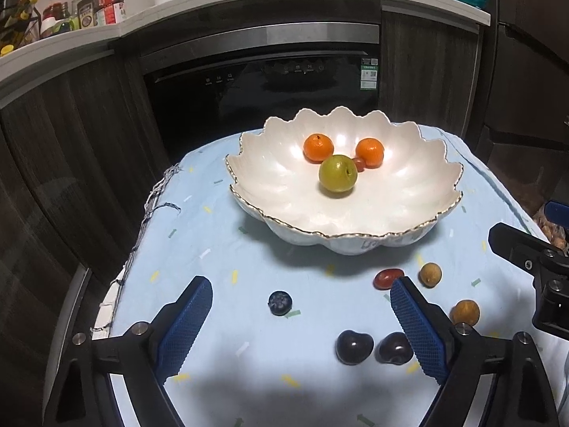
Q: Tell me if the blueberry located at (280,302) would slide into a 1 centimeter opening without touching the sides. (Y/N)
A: N
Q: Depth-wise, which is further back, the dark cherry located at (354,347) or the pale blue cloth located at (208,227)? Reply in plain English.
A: The farther one is the pale blue cloth.
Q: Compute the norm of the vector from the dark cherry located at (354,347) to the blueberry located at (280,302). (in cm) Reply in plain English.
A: They're about 7 centimeters apart.
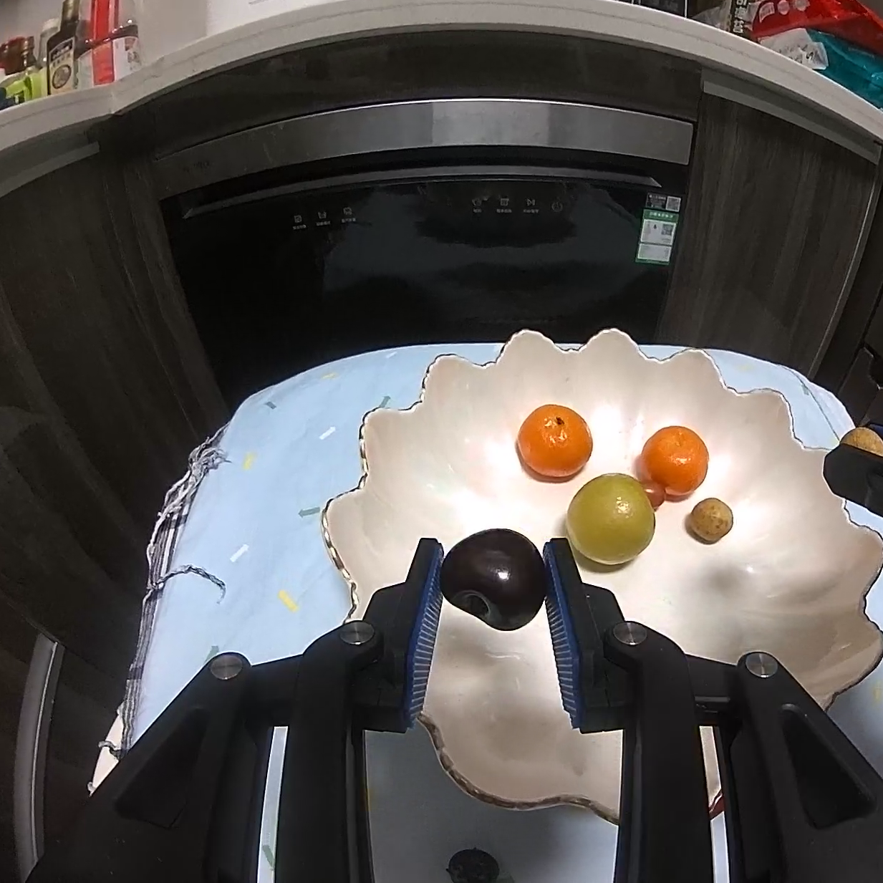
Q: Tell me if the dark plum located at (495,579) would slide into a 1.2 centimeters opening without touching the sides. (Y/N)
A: N
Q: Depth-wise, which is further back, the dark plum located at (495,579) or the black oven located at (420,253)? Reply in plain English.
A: The farther one is the black oven.
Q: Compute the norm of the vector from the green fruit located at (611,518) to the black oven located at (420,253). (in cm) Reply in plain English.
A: They're about 35 centimeters apart.
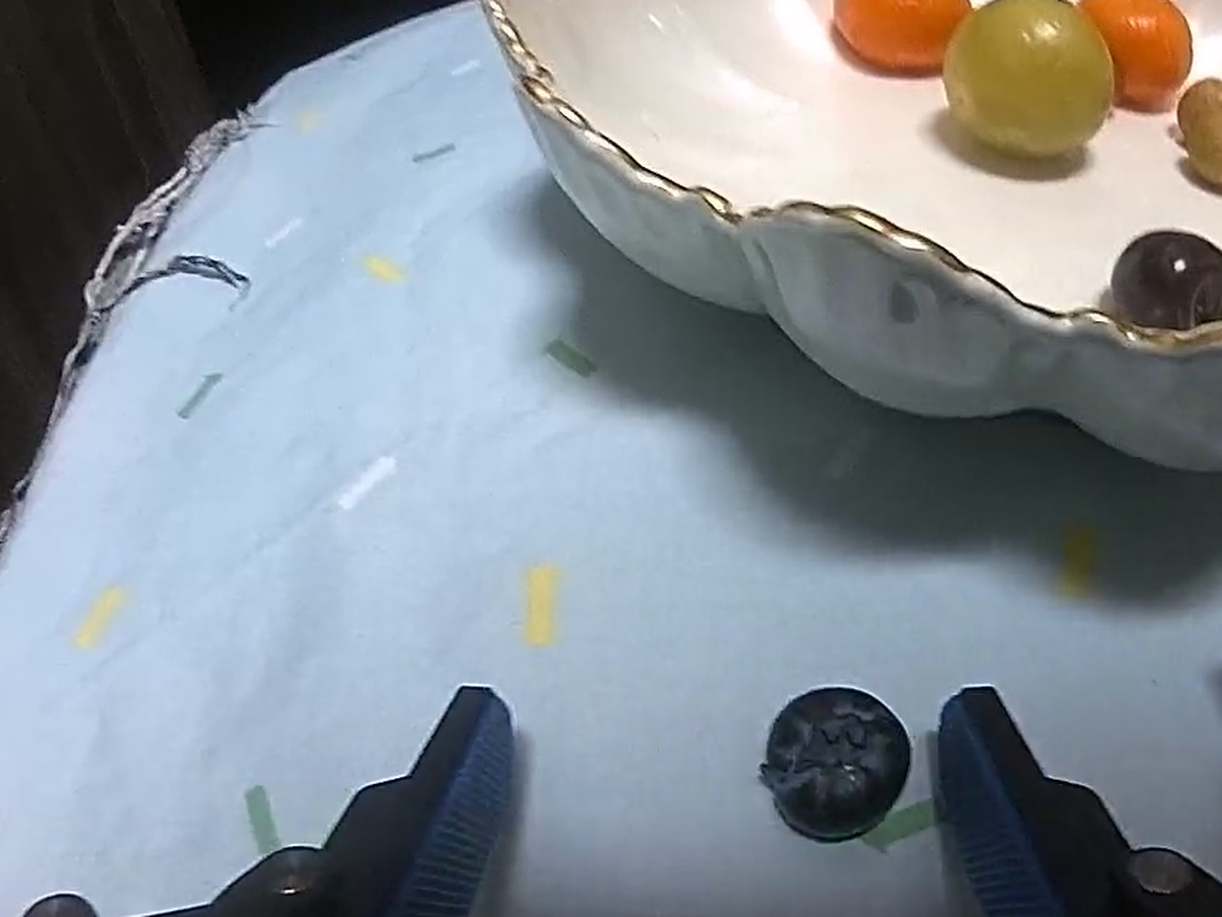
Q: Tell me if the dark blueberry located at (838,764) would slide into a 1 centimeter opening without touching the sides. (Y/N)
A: N
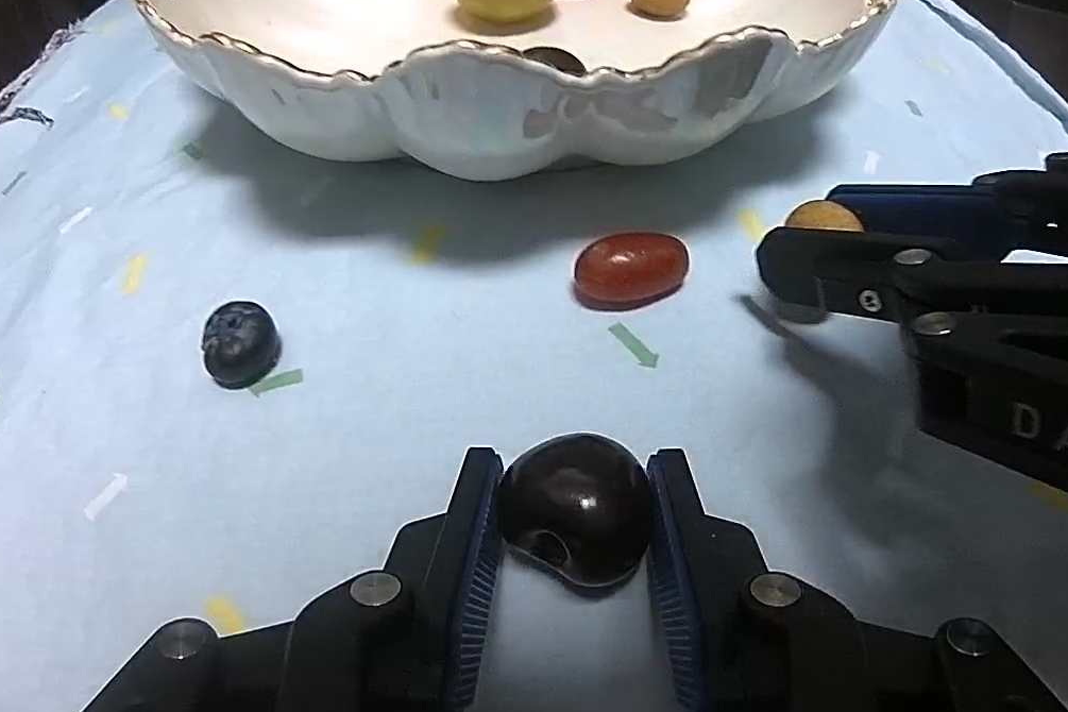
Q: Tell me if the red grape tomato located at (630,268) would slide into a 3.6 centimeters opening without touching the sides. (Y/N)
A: Y
